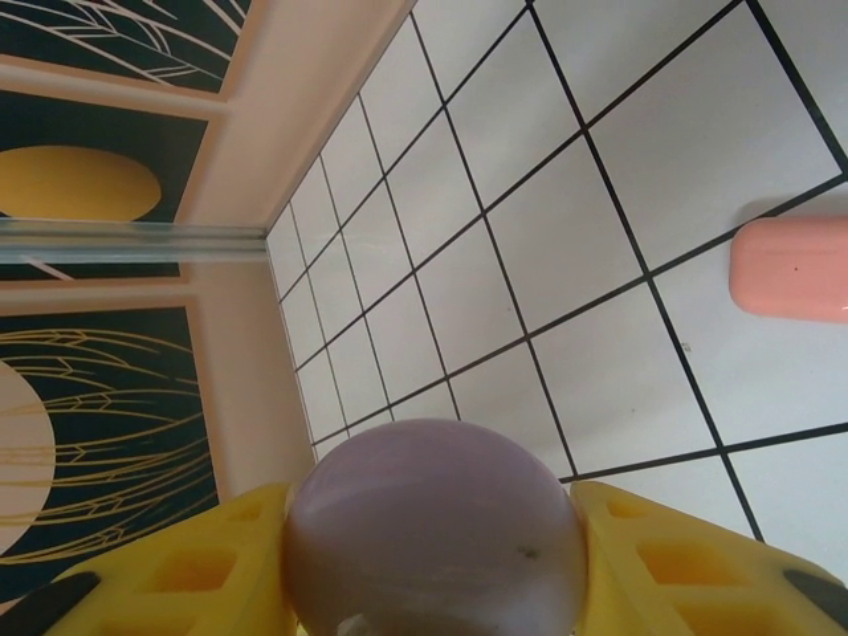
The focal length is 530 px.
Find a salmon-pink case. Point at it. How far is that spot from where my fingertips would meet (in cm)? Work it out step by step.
Where the fingertips would meet: at (435, 516), depth ≈ 9.3 cm
Salmon-pink case: at (787, 261), depth ≈ 22.3 cm
Ahead = object depth - fingertip depth = 22.3 - 9.3 = 13.0 cm
Right of the fingertips ≈ 15.5 cm
Down from the fingertips ≈ -6.1 cm
Total distance = √(ahead² + right² + down²) = √(13.0² + 15.5² + (-6.1)²) = 21.1 cm
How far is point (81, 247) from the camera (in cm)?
66.1
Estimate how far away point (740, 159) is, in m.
0.253
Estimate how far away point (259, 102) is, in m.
0.548
